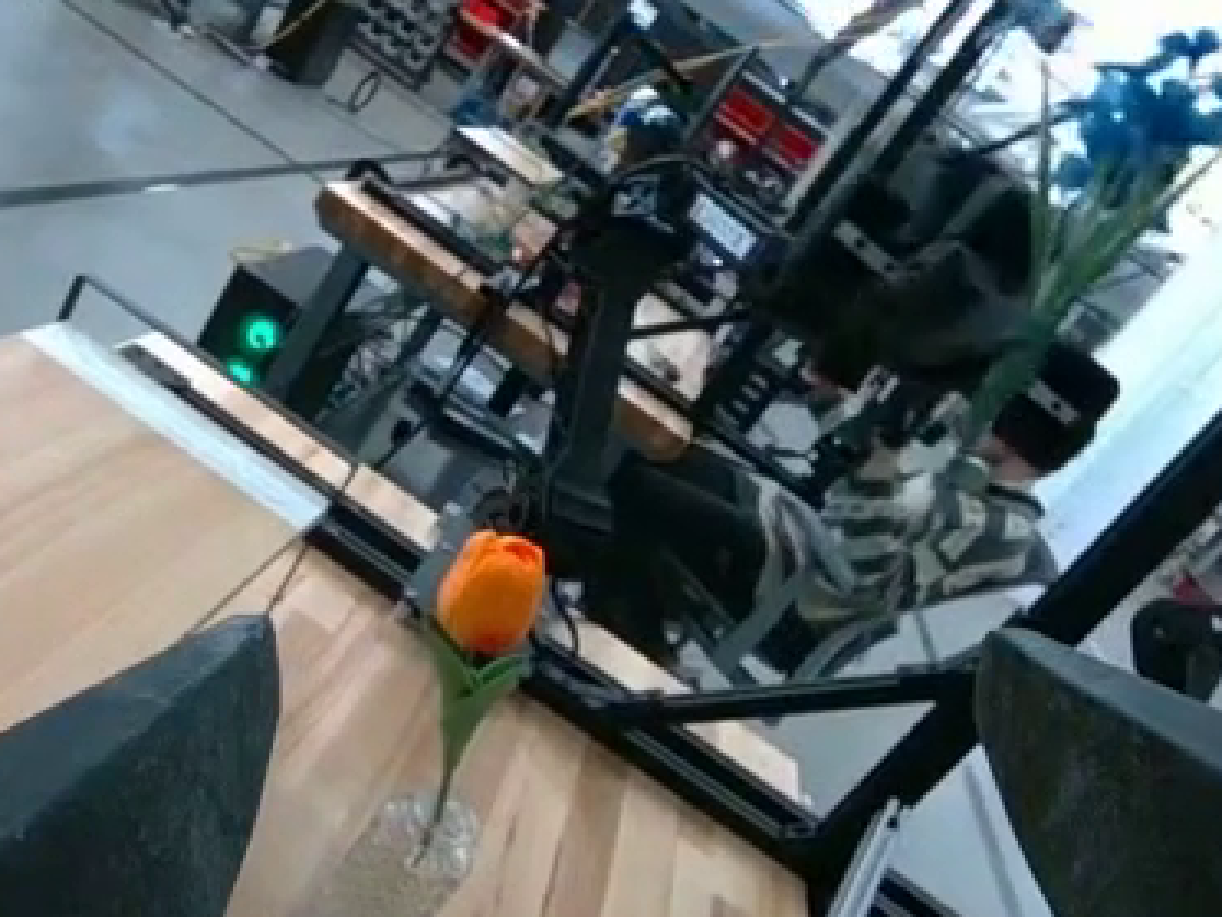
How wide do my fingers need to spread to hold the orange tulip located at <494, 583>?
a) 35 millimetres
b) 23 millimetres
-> a
